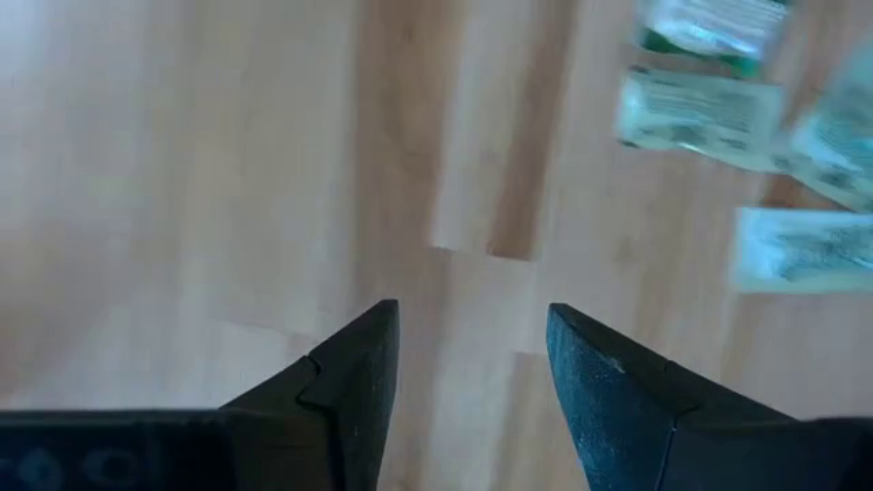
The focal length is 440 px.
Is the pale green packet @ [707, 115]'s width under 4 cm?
Yes.
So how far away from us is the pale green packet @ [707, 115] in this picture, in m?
~0.176 m.
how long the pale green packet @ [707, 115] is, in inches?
~2.5 in.
